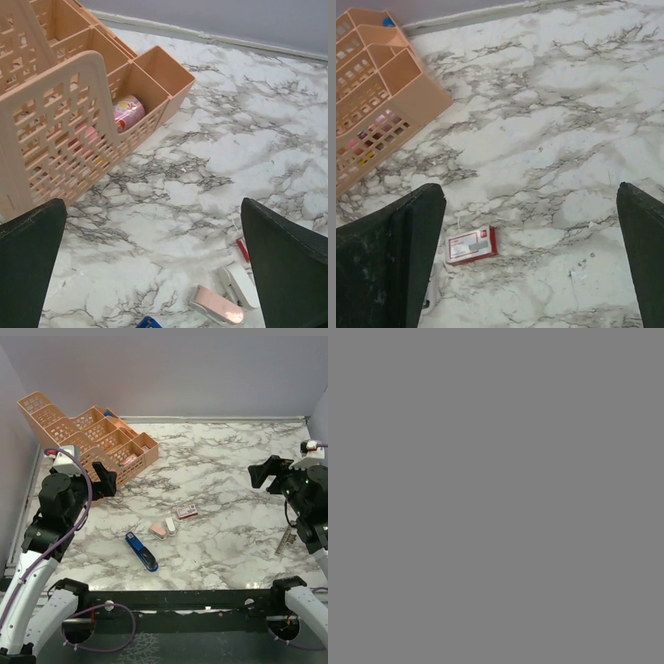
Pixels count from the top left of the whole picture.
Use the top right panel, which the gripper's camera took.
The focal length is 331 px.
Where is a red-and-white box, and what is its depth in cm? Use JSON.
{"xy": [471, 244], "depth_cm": 43.9}
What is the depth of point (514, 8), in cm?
64.6
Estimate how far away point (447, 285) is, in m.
0.44
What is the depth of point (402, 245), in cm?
10.6
